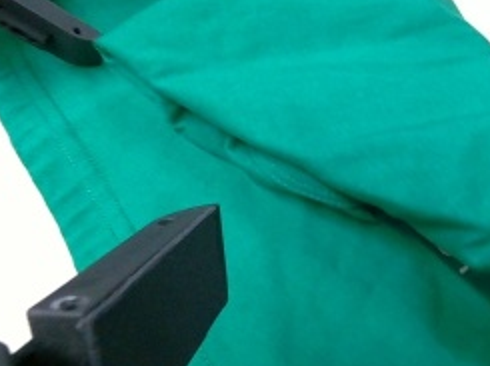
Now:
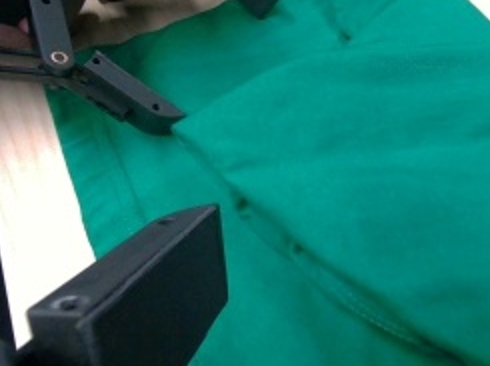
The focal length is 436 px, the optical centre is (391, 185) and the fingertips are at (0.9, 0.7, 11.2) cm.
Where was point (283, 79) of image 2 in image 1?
out of view
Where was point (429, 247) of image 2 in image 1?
[352, 125]
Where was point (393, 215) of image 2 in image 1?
[317, 101]
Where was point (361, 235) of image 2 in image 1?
[286, 116]
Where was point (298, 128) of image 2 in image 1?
[222, 35]
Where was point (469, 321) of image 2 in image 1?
[385, 173]
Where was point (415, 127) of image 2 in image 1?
[336, 30]
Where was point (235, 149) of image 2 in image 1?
[160, 57]
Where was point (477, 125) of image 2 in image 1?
[394, 25]
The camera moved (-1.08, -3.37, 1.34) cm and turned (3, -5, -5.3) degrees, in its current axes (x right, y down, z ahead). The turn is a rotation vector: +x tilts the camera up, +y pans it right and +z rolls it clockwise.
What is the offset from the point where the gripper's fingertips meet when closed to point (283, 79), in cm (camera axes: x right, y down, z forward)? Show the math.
Match in image 1: out of view, so can't triangulate
Depth by eye ≈ 17.0 cm
Right of the camera = (x − centre x) × depth / focal length = (283 − 391) × 17.0 / 436 = -4.2 cm
Down from the camera = (y − centre y) × depth / focal length = (79 − 185) × 17.0 / 436 = -4.1 cm
From the fingertips = (right, down, depth) − fingertips = (-4.2, -4.1, 17.0) − (0.9, 0.7, 11.2) = (-5.1, -4.8, 5.8) cm
Would closing now pinch that exact spot? no
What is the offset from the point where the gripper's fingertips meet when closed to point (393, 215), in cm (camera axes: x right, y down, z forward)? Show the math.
Match in image 1: (317, 101)
Lens distortion: small
Corrected for the turn = (317, 101) rotated by (-3, 5, 5.3) degrees = (363, 121)
Parallax in y = 121 − 215 = -94 px
Pixels from centre = 121 − 185 = -64 px
Depth = (focal length × move down − pixels from centre × move ahead) / parallax = (436 × (-3.37) − (-64) × 1.34) / (-94) = (-1469.32 − (-85.76)) / (-94) = -1383.56 / (-94) = 14.7 cm
Right of the camera = (x − centre x) × depth / focal length = (393 − 391) × 14.7 / 436 = 0.1 cm
Down from the camera = (y − centre y) × depth / focal length = (215 − 185) × 14.7 / 436 = 1.0 cm
From the fingertips = (right, down, depth) − fingertips = (0.1, 1.0, 14.7) − (0.9, 0.7, 11.2) = (-0.8, 0.3, 3.5) cm
Would closing now pinch that exact spot? no
